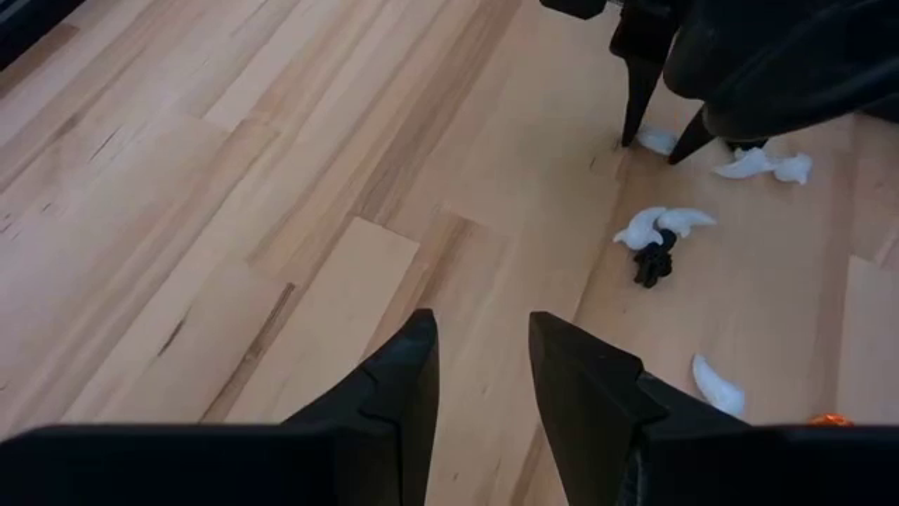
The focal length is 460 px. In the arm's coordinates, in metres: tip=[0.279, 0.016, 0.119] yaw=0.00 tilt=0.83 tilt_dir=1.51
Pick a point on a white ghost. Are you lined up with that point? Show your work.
White ghost: pixel (679, 218)
Going straight down, the gripper lands at: (455, 415)
Offset right in the picture ≈ 0.127 m
Offset up in the picture ≈ 0.106 m
Picture right, in the arm's axes = (cos(yaw), sin(yaw)) = (cos(0.00), sin(0.00)) = (1.000, 0.000)
Picture up, in the arm's axes = (-sin(yaw), cos(yaw)) = (0.000, 1.000)
Move = offset right × picture right + offset up × picture up = 0.127 × (1.000, 0.000) + 0.106 × (0.000, 1.000) = (0.127, 0.106) m
Target = tip + move = (0.279, 0.016) + (0.127, 0.106) = (0.406, 0.122) m
Length of the move = √(0.127² + 0.106²) = 0.165 m
Lined up (within 0.02 m)? 0.165 ≥ 0.02, so no
